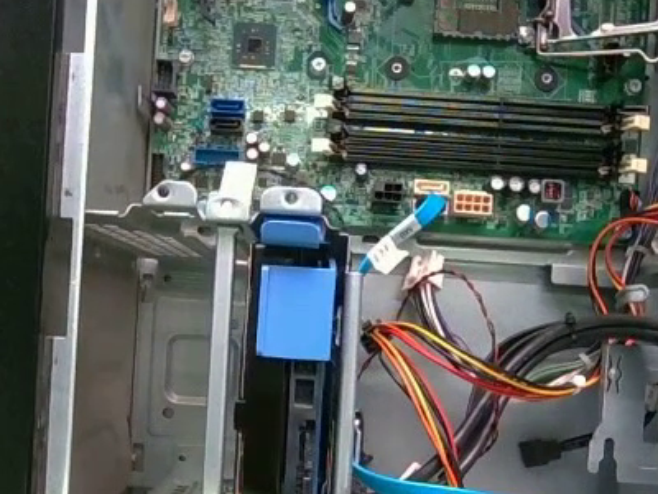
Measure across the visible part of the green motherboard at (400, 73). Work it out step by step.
Physical size ~ 24.2 cm
Edges: (156, 64), (646, 83)
Size in the image = sqrt((646 - 156)**2 + (83 - 64)**2) = 490 px
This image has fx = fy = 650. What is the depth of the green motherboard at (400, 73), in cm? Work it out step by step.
Distance from the camera = focal length * physical size / size in the image = 650 * 24.2 / 490 = 32.1 cm
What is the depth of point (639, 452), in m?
0.283
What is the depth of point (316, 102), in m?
0.307
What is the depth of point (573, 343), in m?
0.288
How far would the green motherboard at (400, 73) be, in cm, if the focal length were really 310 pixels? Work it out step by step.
Distance from the camera = focal length * physical size / size in the image = 310 * 24.2 / 490 = 15.3 cm
